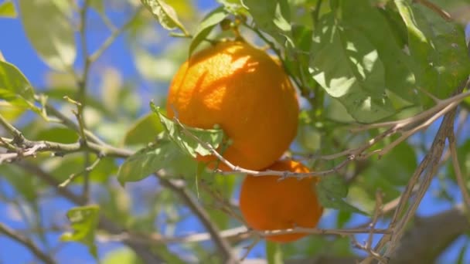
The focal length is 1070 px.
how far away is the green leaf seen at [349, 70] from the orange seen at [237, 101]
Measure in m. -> 0.069
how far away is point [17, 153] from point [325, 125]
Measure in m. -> 0.232
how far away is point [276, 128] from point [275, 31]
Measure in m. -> 0.060
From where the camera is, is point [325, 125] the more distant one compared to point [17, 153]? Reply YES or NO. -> YES
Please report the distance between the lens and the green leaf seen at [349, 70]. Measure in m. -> 0.616
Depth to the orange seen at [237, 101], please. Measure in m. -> 0.633
